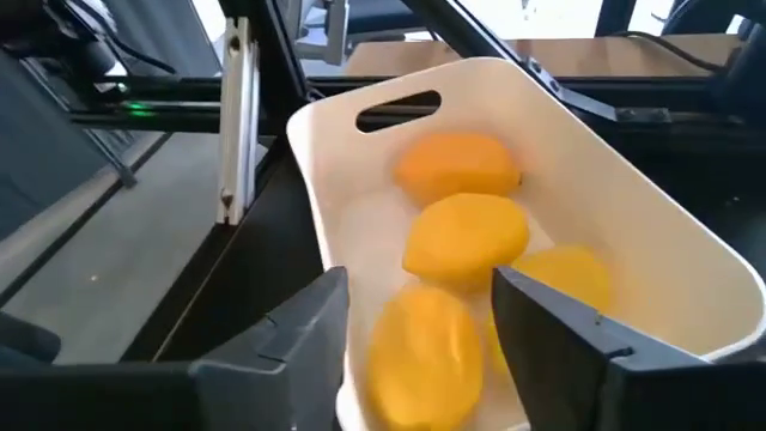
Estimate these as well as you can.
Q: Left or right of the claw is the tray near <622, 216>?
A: Right
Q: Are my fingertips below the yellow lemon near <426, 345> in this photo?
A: No
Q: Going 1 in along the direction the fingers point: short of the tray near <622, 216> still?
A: Yes
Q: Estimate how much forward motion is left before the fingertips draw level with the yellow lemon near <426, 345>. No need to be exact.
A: 0.04 m
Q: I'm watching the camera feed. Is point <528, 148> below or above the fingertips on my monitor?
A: Above
